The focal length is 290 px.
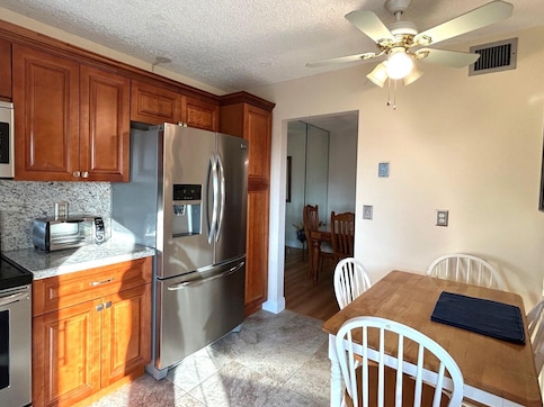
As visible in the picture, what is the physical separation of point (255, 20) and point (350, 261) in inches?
69.9

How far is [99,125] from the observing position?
1.99 m

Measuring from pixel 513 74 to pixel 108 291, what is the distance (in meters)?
3.08

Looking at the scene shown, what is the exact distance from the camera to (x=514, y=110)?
2.07 m

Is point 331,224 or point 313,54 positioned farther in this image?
point 331,224

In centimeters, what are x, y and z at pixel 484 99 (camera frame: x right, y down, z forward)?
(153, -76, 215)

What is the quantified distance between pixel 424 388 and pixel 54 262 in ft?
6.85

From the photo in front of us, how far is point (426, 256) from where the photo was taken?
7.99 ft

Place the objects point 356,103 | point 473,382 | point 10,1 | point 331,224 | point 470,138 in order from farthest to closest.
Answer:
point 331,224, point 356,103, point 470,138, point 10,1, point 473,382

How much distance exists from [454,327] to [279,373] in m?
1.33

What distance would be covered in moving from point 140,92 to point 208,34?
2.30ft

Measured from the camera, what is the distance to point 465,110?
222 centimetres

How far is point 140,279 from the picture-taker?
6.59 ft

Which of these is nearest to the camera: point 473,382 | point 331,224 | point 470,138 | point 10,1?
point 473,382

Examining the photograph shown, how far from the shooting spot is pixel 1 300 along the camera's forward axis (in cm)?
135

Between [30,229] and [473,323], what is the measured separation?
8.87 ft

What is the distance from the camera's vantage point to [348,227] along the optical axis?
12.8ft

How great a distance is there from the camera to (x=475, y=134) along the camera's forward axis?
220 centimetres

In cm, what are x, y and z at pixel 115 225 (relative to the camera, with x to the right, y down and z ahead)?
(-129, 18, 233)

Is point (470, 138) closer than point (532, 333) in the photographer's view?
No

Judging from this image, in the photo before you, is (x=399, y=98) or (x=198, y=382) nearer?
(x=198, y=382)

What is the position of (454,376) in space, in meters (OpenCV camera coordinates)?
(0.61, 0.58, 1.04)

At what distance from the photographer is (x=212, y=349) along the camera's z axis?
99.4 inches
